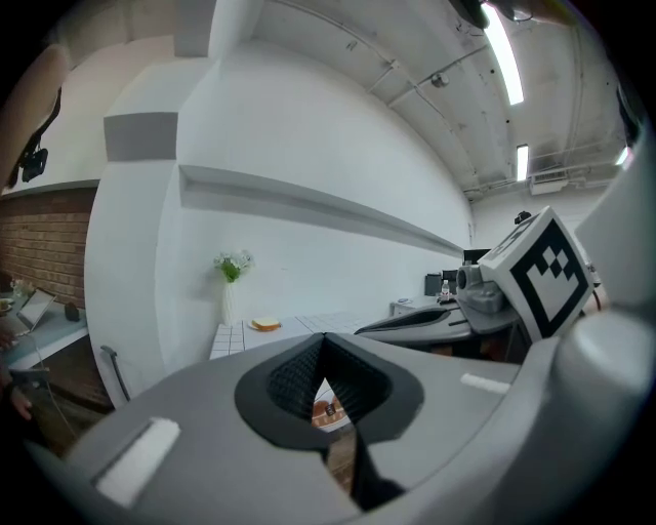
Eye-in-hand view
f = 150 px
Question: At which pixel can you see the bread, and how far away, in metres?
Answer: column 265, row 324, 0.646 metres

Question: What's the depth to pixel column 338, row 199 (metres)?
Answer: 0.891 metres

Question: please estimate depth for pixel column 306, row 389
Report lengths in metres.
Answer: 0.080 metres

